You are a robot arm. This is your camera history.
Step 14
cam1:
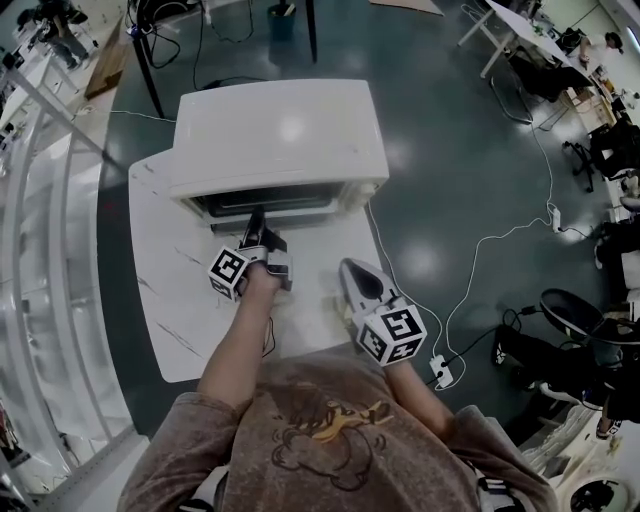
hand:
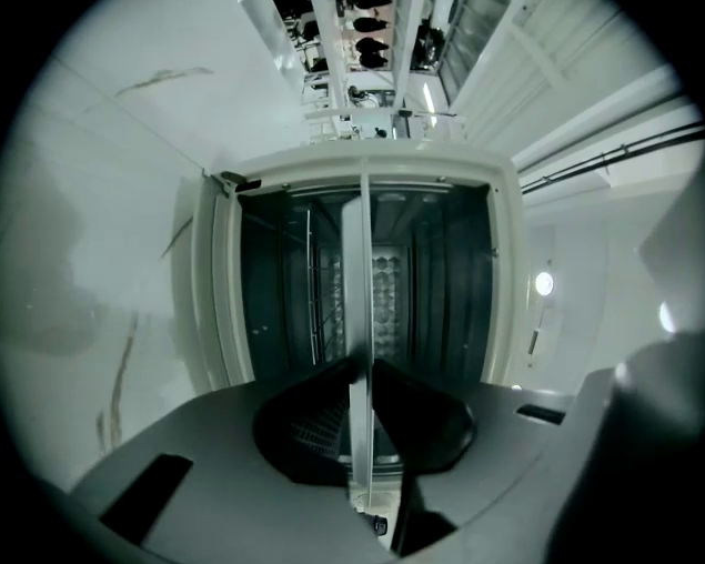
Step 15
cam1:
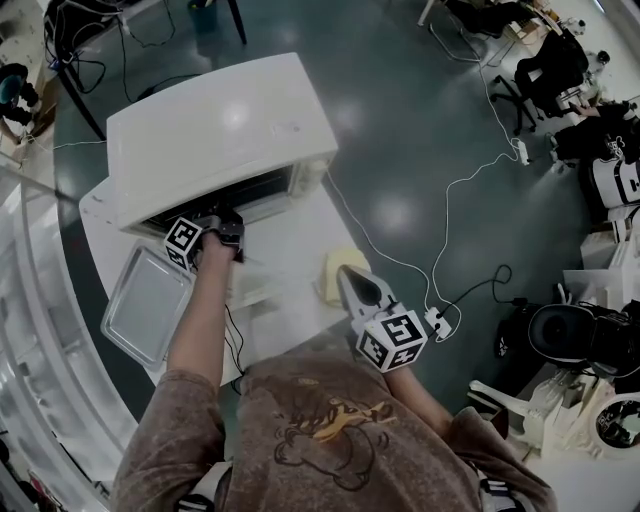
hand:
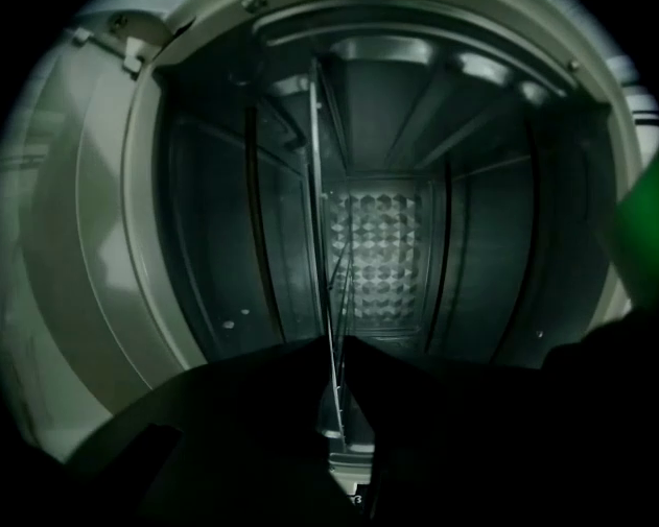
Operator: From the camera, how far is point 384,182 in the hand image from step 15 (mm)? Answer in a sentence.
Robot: In camera coordinates, point 384,182 in the hand image from step 15 has a depth of 220 millimetres.
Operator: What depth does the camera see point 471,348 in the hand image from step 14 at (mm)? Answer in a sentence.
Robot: Point 471,348 in the hand image from step 14 appears at a camera distance of 133 millimetres.
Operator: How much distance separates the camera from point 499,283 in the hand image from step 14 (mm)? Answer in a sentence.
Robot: The distance from the camera to point 499,283 in the hand image from step 14 is 103 millimetres.
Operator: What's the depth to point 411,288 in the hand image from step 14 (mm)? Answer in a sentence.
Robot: The distance between the lens and point 411,288 in the hand image from step 14 is 324 millimetres.
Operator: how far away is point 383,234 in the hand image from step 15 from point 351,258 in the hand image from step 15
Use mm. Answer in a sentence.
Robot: As the crow flies, point 351,258 in the hand image from step 15 to point 383,234 in the hand image from step 15 is 67 millimetres.
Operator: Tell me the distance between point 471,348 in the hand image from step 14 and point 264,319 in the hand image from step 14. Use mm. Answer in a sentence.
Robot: Point 471,348 in the hand image from step 14 and point 264,319 in the hand image from step 14 are 214 millimetres apart.
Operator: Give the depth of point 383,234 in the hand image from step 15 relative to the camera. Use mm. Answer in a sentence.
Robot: The camera is separated from point 383,234 in the hand image from step 15 by 245 millimetres.
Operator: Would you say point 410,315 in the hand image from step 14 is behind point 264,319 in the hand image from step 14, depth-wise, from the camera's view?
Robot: Yep.
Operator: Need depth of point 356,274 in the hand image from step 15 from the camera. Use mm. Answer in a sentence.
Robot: The scene depth at point 356,274 in the hand image from step 15 is 274 millimetres.
